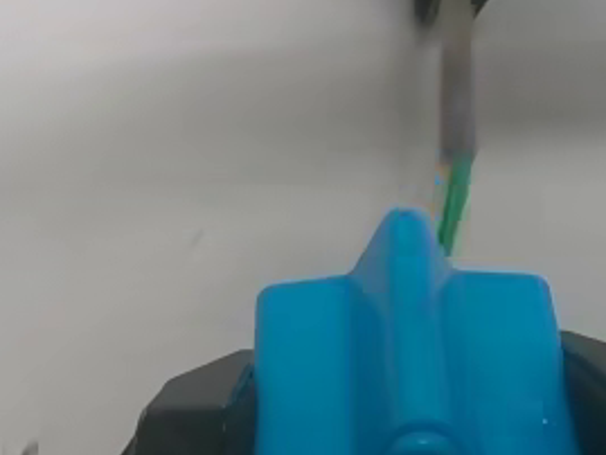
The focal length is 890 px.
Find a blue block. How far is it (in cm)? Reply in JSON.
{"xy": [413, 417], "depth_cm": 7.3}
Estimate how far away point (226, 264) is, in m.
0.128
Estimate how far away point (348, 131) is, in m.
0.142
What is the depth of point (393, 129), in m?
0.140
